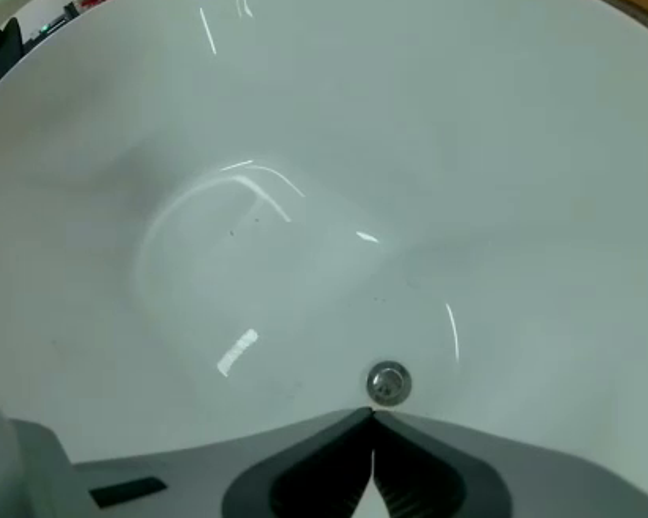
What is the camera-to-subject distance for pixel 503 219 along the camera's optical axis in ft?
0.71

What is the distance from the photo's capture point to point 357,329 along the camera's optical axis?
37.7cm

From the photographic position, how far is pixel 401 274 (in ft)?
1.21

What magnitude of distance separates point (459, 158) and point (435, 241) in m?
0.12

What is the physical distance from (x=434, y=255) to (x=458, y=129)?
16.9 cm

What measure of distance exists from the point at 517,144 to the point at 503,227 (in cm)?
9.1

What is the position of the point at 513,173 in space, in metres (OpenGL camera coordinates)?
(0.185, 0.093, -0.191)

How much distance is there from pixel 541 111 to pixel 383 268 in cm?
30.1

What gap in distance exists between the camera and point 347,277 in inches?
15.91

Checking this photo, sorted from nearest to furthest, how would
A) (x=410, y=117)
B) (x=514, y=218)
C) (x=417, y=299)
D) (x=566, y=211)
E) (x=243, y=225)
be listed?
1. (x=566, y=211)
2. (x=514, y=218)
3. (x=410, y=117)
4. (x=417, y=299)
5. (x=243, y=225)

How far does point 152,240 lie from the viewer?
54.9 cm

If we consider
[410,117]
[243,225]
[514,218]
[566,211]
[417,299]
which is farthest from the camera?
[243,225]

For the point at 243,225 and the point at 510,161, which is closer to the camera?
the point at 510,161

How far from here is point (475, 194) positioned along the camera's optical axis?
0.24 meters

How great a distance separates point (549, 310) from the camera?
0.590 feet

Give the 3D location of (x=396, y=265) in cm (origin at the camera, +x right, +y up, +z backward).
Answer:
(11.6, -0.9, -37.3)

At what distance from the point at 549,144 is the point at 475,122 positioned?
0.257 feet

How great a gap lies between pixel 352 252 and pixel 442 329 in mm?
196

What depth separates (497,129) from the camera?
7.36 inches

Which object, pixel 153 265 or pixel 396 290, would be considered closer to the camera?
pixel 396 290

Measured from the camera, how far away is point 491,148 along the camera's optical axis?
201 mm

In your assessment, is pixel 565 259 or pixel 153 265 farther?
pixel 153 265

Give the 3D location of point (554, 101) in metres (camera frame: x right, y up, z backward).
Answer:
(0.189, 0.149, -0.131)
